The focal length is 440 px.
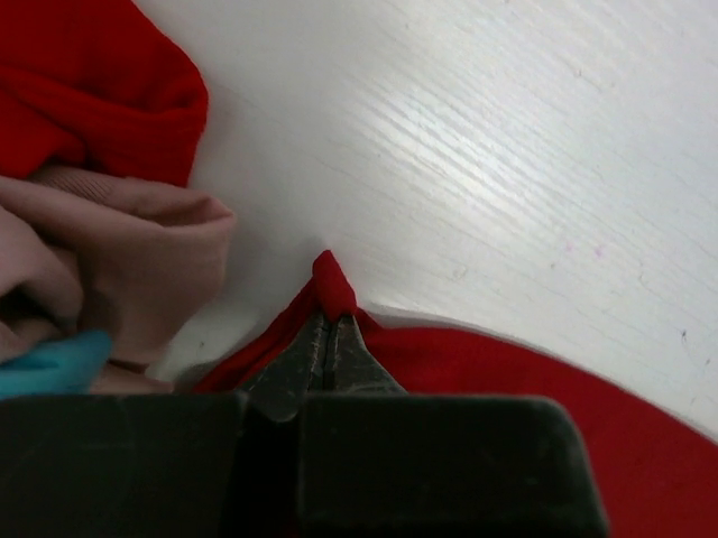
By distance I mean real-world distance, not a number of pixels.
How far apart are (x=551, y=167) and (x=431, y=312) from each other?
5.8 cm

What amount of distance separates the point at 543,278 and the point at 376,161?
0.068 m

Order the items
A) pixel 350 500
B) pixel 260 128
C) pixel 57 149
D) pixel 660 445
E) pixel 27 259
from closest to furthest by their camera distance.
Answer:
pixel 350 500, pixel 27 259, pixel 57 149, pixel 260 128, pixel 660 445

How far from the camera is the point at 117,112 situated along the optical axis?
103mm

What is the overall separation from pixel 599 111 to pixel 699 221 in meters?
0.052

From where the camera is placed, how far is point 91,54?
10.2 centimetres

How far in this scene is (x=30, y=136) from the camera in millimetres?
99

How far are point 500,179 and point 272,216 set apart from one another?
69 millimetres

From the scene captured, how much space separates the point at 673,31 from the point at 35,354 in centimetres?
17.3

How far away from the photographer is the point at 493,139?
0.126 m

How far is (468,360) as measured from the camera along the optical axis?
0.501 ft

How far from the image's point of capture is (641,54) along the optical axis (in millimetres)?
118

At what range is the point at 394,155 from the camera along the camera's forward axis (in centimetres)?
12.7

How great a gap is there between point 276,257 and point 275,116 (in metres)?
0.042

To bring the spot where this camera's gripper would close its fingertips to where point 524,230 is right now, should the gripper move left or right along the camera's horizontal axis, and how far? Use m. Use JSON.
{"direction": "right", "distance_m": 0.060}

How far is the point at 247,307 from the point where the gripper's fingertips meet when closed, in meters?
0.030

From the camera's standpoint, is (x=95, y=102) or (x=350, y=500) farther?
(x=95, y=102)

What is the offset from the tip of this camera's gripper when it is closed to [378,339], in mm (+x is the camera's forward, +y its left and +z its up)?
(-1, -15, -5)

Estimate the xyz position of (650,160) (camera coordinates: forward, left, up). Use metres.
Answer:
(0.130, -0.089, 0.034)

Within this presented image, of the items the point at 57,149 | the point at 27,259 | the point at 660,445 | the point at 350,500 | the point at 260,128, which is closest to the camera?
the point at 350,500

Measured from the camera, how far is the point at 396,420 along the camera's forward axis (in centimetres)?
3.4

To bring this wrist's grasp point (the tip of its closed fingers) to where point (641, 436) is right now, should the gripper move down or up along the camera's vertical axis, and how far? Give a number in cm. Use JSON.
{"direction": "down", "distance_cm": 4.7}

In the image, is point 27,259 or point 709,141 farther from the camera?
point 709,141

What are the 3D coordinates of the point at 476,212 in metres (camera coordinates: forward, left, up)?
(0.135, -0.038, 0.019)

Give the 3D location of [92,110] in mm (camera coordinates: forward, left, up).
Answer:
(103, 61, 39)

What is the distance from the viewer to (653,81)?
121 mm

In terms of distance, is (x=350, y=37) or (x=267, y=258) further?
(x=267, y=258)
